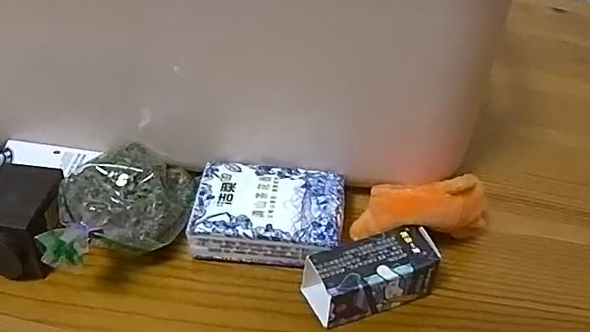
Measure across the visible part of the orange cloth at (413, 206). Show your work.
Actual size ≈ 5.4 cm
Endpoints: (366, 208), (486, 205)
Size in pixels = √((486 - 366)² + (208 - 205)²) = 120 px
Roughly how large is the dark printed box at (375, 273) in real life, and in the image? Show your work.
Actual size ≈ 5.6 cm
Endpoints: (304, 295), (439, 254)
Size in pixels = √((439 - 304)² + (295 - 254)²) = 141 px
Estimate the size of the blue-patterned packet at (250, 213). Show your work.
Actual size ≈ 6.3 cm
Endpoints: (192, 208), (341, 221)
Size in pixels = √((341 - 192)² + (221 - 208)²) = 150 px
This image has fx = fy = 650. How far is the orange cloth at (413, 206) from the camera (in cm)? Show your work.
Depth = focal length × actual size / size in pixels = 650 × 5.4 / 120 = 29.3 cm
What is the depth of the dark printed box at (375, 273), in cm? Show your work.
Depth = focal length × actual size / size in pixels = 650 × 5.6 / 141 = 25.8 cm
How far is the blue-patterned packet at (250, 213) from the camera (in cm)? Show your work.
Depth = focal length × actual size / size in pixels = 650 × 6.3 / 150 = 27.3 cm
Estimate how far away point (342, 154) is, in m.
0.287
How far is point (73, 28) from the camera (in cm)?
24.9
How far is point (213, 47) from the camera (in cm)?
25.0
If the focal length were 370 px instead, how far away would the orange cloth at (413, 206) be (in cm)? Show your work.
Depth = focal length × actual size / size in pixels = 370 × 5.4 / 120 = 16.7 cm
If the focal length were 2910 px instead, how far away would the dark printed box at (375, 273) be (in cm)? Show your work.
Depth = focal length × actual size / size in pixels = 2910 × 5.6 / 141 = 115.6 cm
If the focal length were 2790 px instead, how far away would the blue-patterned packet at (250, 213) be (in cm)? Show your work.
Depth = focal length × actual size / size in pixels = 2790 × 6.3 / 150 = 117.2 cm
